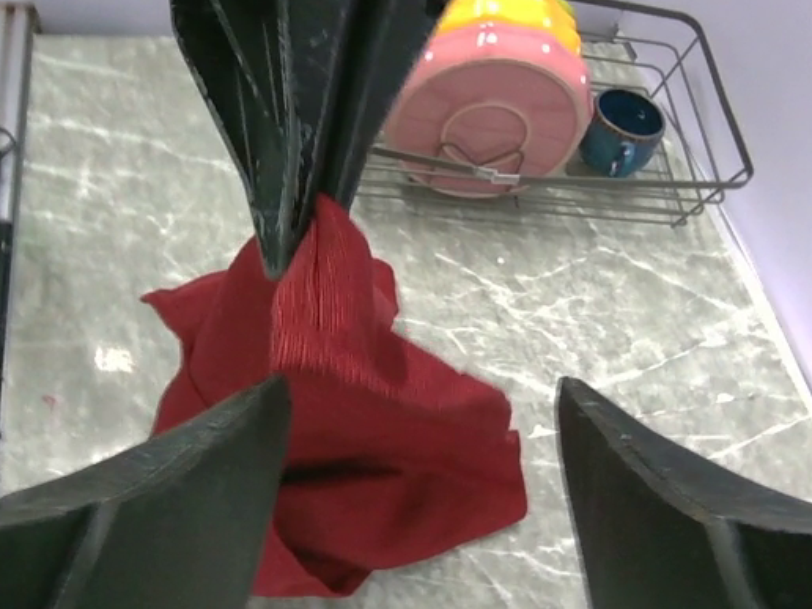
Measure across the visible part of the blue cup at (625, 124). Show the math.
Physical span ≈ 9.9 cm
Endpoints: (608, 177), (637, 93)
Span in pixels = √((637 − 608)² + (177 − 93)²) = 89 px
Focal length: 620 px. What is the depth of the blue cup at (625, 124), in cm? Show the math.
Distance = focal length × physical span ÷ span in pixels = 620 × 9.9 ÷ 89 = 69.0 cm
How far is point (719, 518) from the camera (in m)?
0.067
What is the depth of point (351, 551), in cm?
42.5
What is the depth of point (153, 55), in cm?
65.6
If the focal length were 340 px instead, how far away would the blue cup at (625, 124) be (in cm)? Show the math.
Distance = focal length × physical span ÷ span in pixels = 340 × 9.9 ÷ 89 = 37.8 cm
